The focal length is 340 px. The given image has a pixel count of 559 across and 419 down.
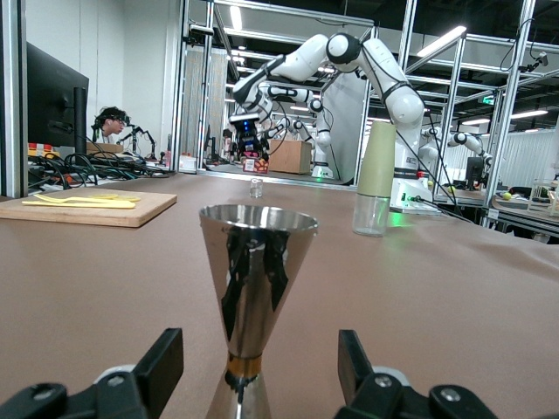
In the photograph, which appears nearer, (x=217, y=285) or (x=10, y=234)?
(x=217, y=285)

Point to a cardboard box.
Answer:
[288,156]

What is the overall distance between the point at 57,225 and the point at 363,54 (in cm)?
107.0

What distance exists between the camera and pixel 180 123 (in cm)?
182.0

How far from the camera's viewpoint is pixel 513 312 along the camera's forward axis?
0.367 m

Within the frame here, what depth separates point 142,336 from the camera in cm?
24.7

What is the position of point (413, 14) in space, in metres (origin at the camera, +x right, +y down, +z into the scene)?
(0.681, -1.034, 1.743)

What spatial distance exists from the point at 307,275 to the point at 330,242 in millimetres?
203

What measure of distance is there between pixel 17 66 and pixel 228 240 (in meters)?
0.763

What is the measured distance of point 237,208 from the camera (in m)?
0.153

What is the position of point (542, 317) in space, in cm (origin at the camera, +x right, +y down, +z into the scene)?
(28.0, 11.2, 36.1)

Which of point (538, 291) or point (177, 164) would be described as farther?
point (177, 164)

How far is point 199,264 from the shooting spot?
41.9cm

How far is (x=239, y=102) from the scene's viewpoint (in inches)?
50.89

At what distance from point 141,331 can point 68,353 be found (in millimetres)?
48

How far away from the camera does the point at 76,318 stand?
0.860 ft

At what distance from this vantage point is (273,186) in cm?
172.9

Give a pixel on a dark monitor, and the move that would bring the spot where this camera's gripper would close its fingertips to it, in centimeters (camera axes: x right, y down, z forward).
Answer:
(57, 105), offset (-84.2, -47.1, 110.4)

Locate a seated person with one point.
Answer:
[109, 125]

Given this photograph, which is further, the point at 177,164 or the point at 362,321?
the point at 177,164
